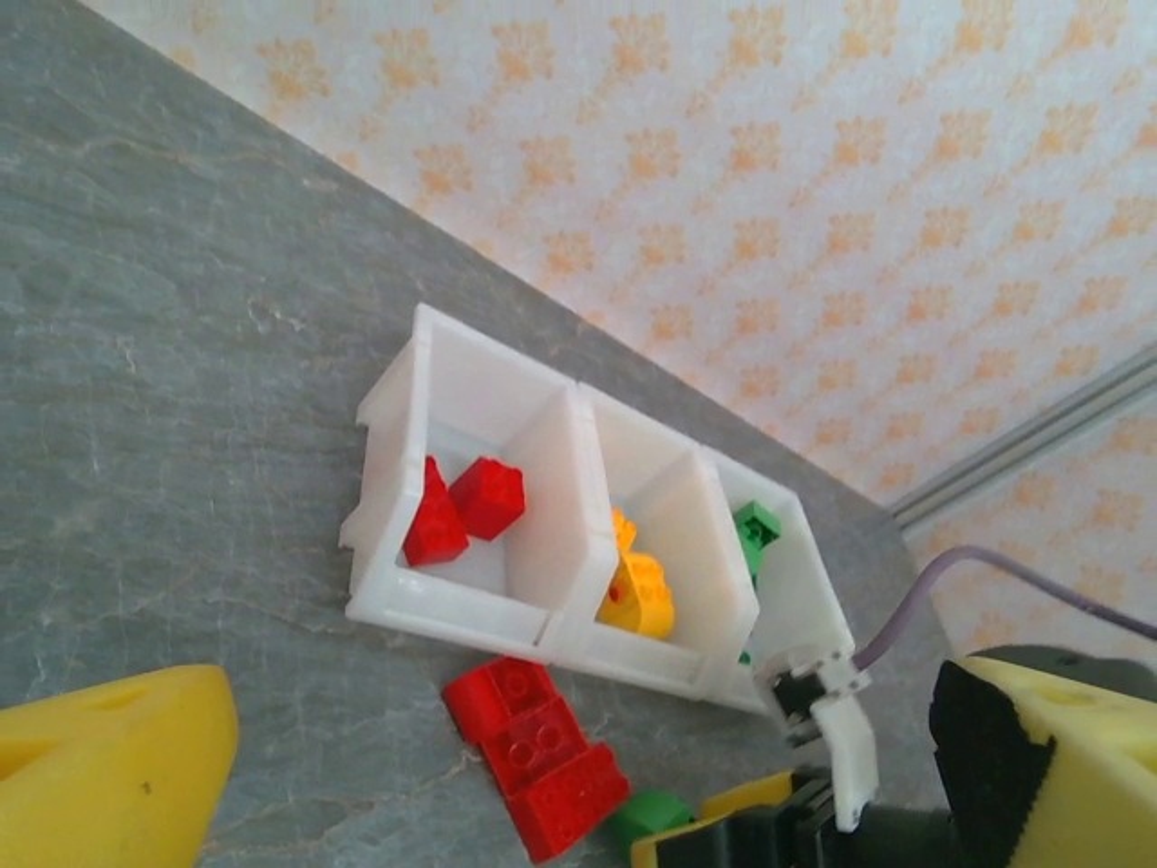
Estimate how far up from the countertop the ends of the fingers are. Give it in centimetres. 24.7
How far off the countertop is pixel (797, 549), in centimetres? 6.5
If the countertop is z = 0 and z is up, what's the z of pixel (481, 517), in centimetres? 2.1
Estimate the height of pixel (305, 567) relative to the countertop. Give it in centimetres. 0.0
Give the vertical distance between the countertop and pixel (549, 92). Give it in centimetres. 14.7
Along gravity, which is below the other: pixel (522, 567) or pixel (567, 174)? pixel (522, 567)
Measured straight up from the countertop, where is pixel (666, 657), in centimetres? 4.2
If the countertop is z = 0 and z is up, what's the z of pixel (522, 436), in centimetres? 2.5
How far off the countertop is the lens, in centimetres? 31.7
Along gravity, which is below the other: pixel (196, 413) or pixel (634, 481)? pixel (196, 413)
